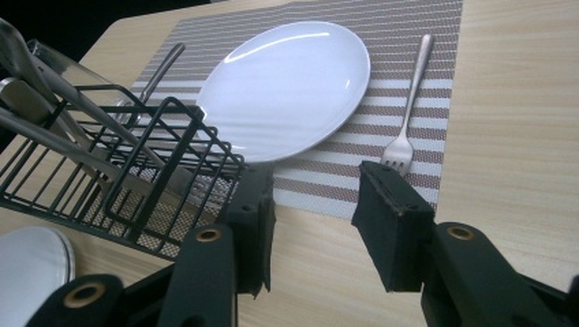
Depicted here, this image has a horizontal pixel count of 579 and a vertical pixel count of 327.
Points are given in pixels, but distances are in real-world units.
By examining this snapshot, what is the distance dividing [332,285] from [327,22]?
286 mm

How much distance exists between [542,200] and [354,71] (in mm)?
189

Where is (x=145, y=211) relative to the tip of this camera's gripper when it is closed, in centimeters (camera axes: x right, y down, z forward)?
(-7.7, 1.6, 2.7)

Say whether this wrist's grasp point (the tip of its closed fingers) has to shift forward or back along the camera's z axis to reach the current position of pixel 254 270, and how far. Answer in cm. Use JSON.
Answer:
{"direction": "back", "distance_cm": 3.4}

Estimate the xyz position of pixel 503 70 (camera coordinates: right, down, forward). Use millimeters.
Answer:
(187, -82, 258)

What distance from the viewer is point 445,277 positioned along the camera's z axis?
6.0cm

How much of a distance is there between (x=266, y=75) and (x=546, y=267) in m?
0.304

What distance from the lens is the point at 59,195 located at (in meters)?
0.279

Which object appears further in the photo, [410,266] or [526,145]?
[526,145]

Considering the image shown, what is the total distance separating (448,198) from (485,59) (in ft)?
0.477

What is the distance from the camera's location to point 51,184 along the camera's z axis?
40.1cm

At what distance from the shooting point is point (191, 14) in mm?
524

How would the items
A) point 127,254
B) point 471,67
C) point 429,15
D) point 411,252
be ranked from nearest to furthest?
point 411,252
point 471,67
point 127,254
point 429,15

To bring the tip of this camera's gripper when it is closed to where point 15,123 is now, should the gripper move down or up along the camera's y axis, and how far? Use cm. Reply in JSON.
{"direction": "up", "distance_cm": 2.8}

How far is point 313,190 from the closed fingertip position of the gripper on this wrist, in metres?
0.149

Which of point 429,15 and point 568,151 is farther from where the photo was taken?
point 429,15

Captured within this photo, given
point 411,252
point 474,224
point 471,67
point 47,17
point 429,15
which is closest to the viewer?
point 411,252

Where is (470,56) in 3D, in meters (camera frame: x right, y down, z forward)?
(0.170, -0.101, 0.276)

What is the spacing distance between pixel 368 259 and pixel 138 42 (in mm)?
547

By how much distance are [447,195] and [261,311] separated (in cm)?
16.5

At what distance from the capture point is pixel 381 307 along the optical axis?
0.198 meters

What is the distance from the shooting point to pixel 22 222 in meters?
0.382

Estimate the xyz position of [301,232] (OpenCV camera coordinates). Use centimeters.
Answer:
(1.0, 5.6, 24.5)

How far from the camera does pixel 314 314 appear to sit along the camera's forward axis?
0.689 ft

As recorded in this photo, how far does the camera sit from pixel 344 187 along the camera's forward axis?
25.1 centimetres

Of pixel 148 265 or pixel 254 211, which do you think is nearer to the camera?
pixel 254 211

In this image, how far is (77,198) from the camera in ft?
1.210
